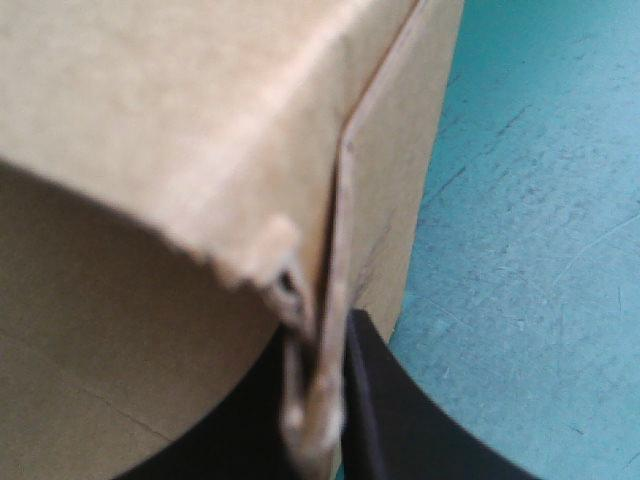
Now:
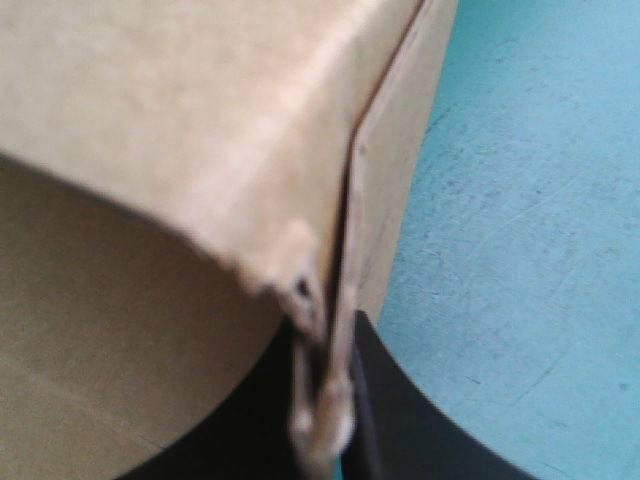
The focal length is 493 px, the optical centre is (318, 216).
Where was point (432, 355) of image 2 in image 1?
[519, 396]
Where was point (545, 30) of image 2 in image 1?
[629, 25]
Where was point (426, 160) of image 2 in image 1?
[499, 166]
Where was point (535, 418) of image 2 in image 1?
out of view
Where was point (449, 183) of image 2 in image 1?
[528, 191]
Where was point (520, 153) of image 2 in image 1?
[612, 157]
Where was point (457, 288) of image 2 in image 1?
[546, 314]
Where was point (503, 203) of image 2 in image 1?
[596, 214]
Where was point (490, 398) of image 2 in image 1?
[597, 452]
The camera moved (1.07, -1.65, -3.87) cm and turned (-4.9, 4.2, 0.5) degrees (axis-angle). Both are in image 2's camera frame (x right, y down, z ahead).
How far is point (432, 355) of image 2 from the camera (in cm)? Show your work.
Match in image 1: (519, 396)
Lens distortion: small
With the camera's turn undone = (519, 396) rotated by (4.9, -4.2, -0.5) degrees = (475, 344)
Disparity in x = 475 - 432 = 43 px
Pixels from centre = 475 - 318 = 157 px
Depth = (focal length * move right - pixels from centre * move ahead) / disparity = (493 * 1.07 - 157 * (-3.87)) / 43 = (527.51 - (-607.59)) / 43 = 1135.1 / 43 = 26.4 cm
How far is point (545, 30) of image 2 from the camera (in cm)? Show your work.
Match in image 1: (629, 25)
Lens distortion: small
With the camera's turn undone = (629, 25) rotated by (4.9, -4.2, -0.5) degrees = (589, -18)
Disparity in y = -18 - 30 = -48 px
Pixels from centre = -18 - 216 = -234 px
Depth = (focal length * move down - pixels from centre * move ahead) / disparity = (493 * (-1.65) - (-234) * (-3.87)) / (-48) = (-813.45 - 905.58) / (-48) = -1719.03 / (-48) = 35.8 cm
